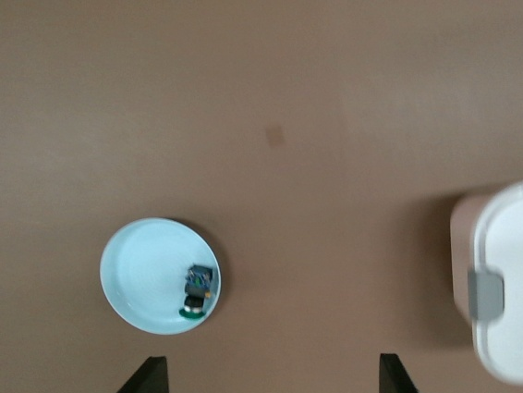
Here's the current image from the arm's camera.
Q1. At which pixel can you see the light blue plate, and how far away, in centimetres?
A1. (139, 272), 56.3 centimeters

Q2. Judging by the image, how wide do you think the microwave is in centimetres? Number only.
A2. no microwave in this image

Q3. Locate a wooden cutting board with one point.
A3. not in the image

